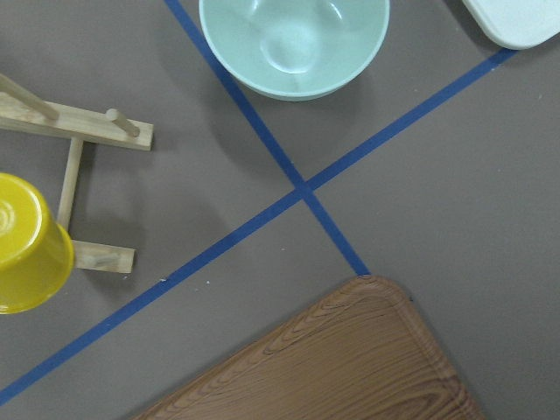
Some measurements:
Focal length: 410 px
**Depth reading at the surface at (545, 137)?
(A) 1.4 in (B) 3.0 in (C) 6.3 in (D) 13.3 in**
D

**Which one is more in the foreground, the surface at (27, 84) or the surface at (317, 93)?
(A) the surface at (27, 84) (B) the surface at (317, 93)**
B

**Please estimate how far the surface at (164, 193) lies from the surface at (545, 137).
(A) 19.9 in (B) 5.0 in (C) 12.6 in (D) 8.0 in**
C

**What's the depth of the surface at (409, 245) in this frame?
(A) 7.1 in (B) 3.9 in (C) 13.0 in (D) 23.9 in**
C

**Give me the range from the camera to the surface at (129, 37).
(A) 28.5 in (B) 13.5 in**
B

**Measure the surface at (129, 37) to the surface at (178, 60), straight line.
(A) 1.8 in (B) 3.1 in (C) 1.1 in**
A

